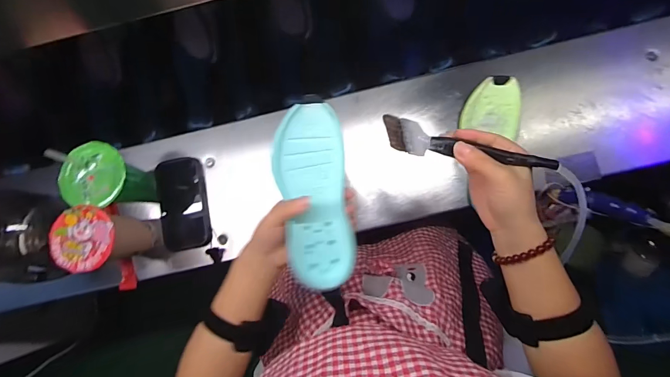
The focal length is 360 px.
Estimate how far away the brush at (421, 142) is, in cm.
35.7
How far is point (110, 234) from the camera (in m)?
0.516
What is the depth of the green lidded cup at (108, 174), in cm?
55.8
